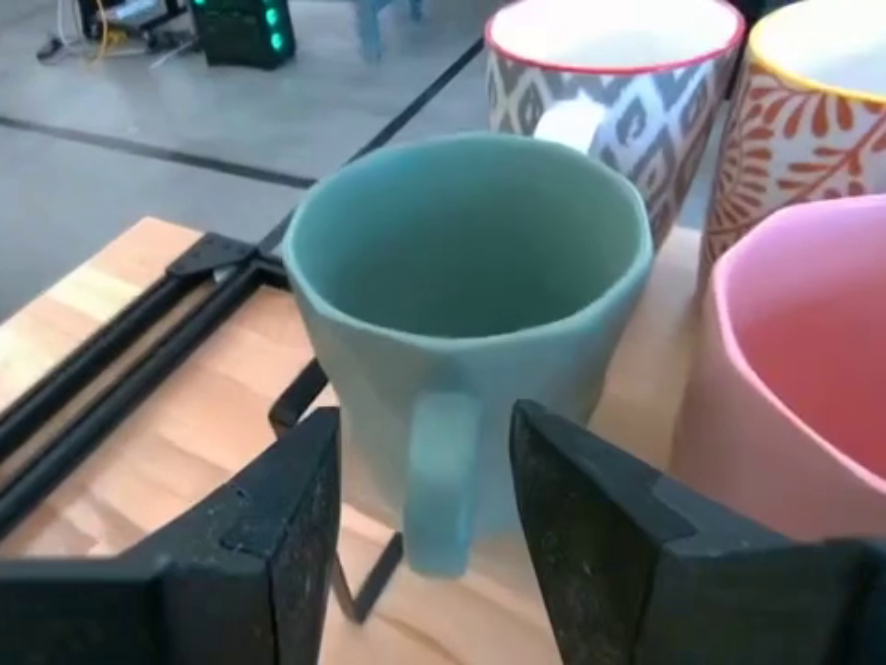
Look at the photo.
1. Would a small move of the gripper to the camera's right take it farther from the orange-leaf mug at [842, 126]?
no
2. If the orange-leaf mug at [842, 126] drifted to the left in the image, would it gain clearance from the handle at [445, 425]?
no
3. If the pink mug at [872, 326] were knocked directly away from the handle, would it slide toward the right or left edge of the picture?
right
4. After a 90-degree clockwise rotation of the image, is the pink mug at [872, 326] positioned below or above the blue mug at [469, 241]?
below
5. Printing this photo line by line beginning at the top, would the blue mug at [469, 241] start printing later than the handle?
no
